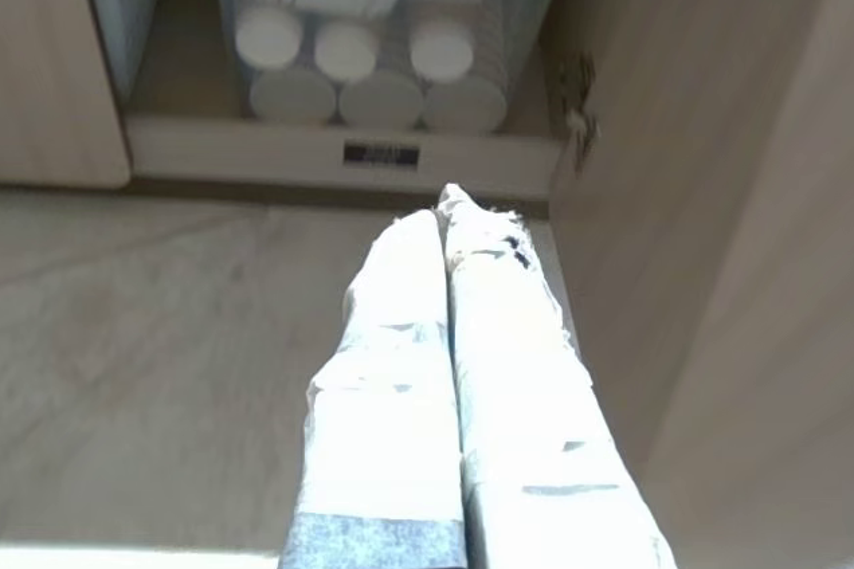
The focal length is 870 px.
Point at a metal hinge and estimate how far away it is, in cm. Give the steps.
Location: (575, 73)
Endpoints: (569, 57), (579, 172)
Apparent span = √((579 - 569)² + (172 - 57)²) = 115 px
Actual span ≈ 10.6 cm
Depth = focal length × actual span / apparent span = 870 × 10.6 / 115 = 80.2 cm
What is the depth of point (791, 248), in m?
0.43
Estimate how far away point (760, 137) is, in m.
0.46
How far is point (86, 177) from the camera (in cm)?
82.2
